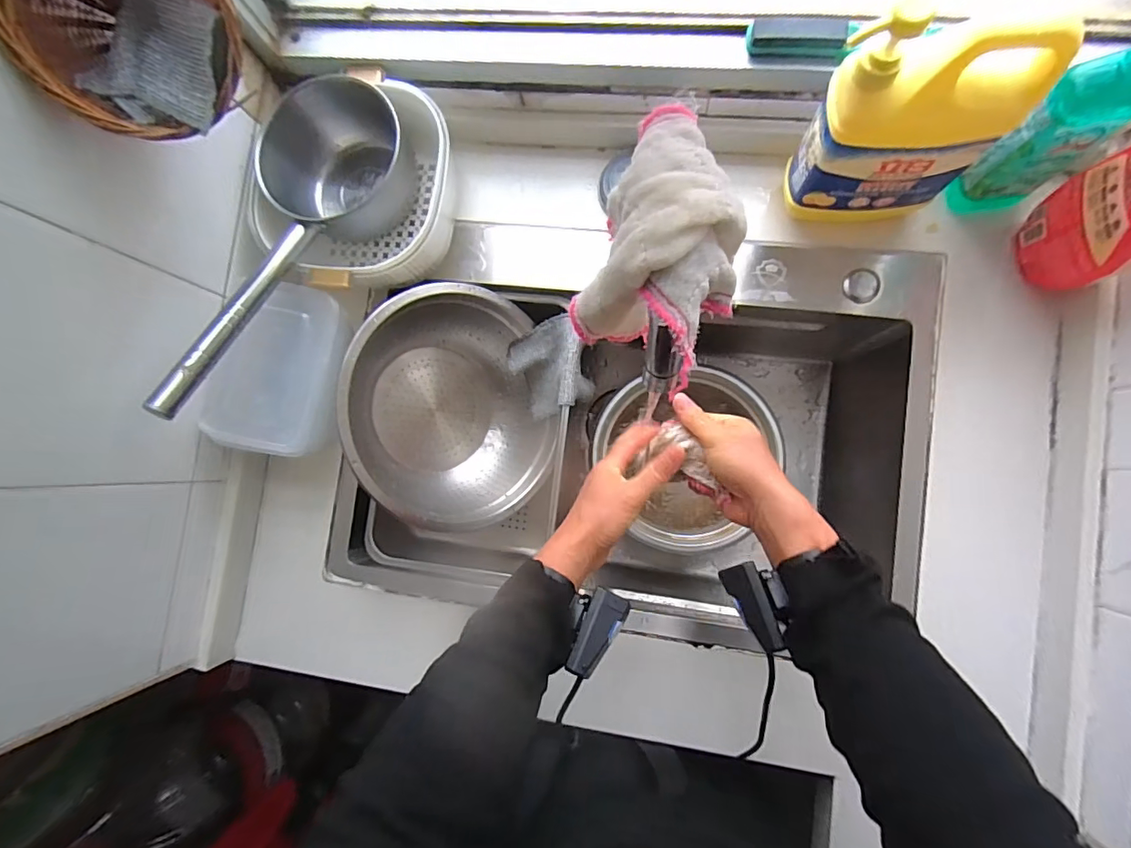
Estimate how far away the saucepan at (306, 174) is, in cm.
52.1
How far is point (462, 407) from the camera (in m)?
0.56
